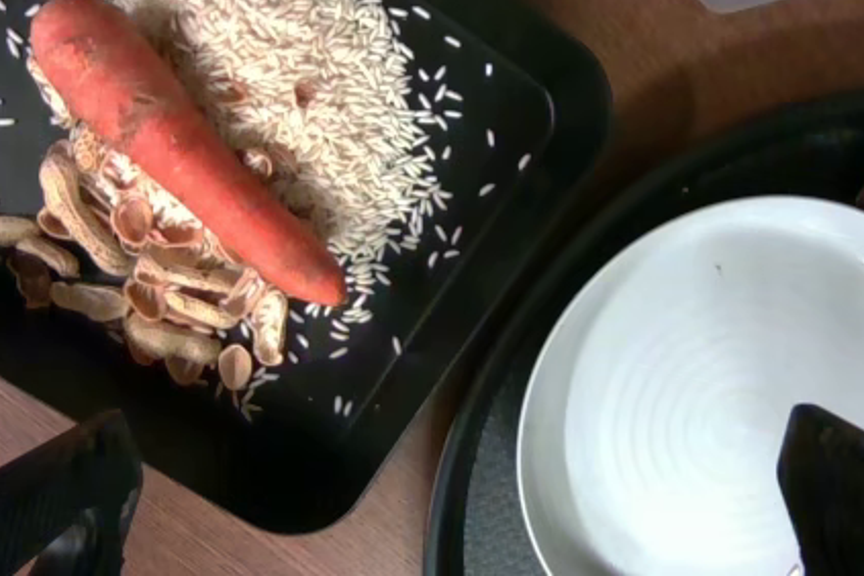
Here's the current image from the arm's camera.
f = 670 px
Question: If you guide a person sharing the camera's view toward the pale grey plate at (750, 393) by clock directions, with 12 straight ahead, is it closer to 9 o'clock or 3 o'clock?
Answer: 3 o'clock

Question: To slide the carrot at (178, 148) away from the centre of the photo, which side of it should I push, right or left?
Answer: Right

